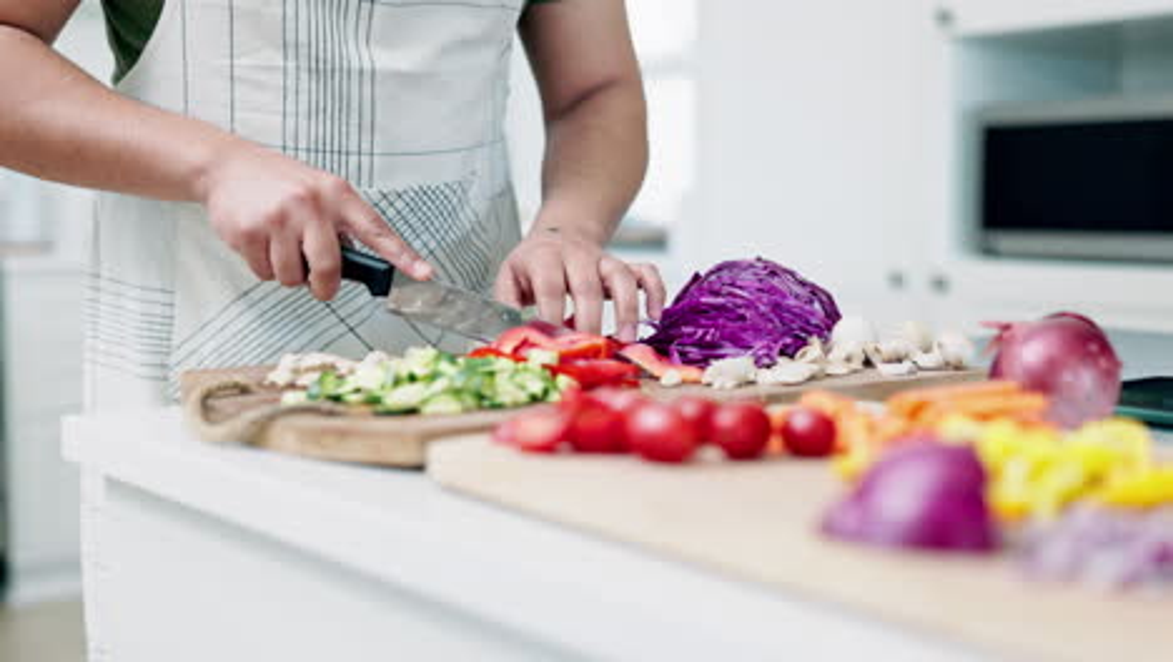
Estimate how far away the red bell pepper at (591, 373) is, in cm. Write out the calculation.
Endpoints: (555, 371), (640, 373)
Actual span ≈ 6.3 cm
Span in pixels = √((640 - 555)² + (373 - 371)²) = 85 px
Focal length ≈ 1370 px
Depth = focal length × actual span / span in pixels = 1370 × 6.3 / 85 = 101.5 cm
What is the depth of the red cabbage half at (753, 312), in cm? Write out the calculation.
Endpoints: (660, 316), (841, 316)
Actual span ≈ 15.6 cm
Span in pixels = 841 - 660 = 181 px
Depth = focal length × actual span / span in pixels = 1370 × 15.6 / 181 = 118.1 cm
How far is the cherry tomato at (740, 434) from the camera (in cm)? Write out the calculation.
Endpoints: (710, 431), (771, 431)
Actual span ≈ 3.2 cm
Span in pixels = 771 - 710 = 61 px
Depth = focal length × actual span / span in pixels = 1370 × 3.2 / 61 = 71.9 cm
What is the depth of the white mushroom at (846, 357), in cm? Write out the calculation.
Endpoints: (826, 358), (867, 358)
Actual span ≈ 3.3 cm
Span in pixels = 867 - 826 = 41 px
Depth = focal length × actual span / span in pixels = 1370 × 3.3 / 41 = 110.3 cm
